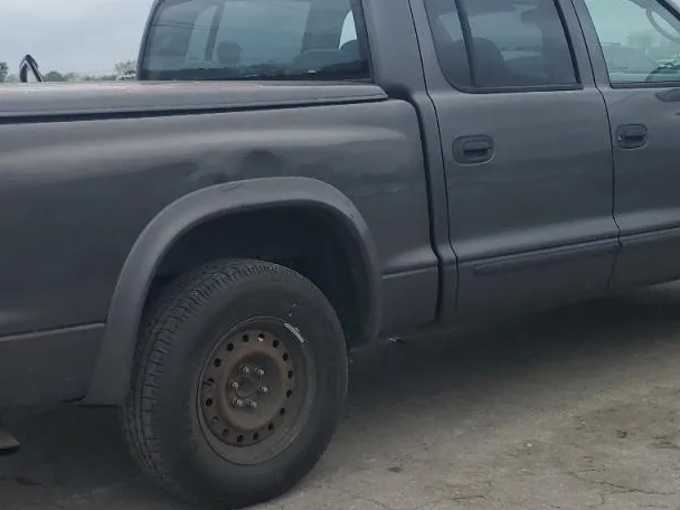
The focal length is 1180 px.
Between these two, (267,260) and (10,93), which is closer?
(10,93)

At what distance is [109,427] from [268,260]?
48.1 inches

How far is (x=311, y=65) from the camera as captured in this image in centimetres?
459

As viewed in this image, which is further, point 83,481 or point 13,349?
point 83,481

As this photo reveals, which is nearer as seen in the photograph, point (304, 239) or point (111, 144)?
point (111, 144)

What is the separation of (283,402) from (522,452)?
102 centimetres

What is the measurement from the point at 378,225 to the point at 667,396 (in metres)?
1.75

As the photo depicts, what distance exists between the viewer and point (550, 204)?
4.79m

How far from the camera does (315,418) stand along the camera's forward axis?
13.3 ft

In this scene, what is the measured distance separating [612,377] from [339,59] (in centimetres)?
204

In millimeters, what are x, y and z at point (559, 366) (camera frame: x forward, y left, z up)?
(5668, -1033, -528)

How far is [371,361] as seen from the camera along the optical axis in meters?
5.89

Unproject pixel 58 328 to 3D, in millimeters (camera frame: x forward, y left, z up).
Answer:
(3406, 823, -214)

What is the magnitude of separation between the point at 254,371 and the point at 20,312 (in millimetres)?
901

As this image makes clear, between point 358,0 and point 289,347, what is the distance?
53.4 inches

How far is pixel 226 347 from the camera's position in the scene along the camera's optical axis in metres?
3.83

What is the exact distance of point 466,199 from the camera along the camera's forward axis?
14.7 ft

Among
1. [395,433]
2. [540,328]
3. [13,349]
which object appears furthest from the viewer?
[540,328]

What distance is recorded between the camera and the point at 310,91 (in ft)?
13.4

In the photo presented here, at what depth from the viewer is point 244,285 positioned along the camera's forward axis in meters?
3.76

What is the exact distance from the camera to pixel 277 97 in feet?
12.9

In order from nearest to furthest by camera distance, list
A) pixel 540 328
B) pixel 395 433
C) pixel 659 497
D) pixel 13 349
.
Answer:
pixel 13 349, pixel 659 497, pixel 395 433, pixel 540 328

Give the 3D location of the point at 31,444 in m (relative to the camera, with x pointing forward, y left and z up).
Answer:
(4.66, 1.24, -0.76)
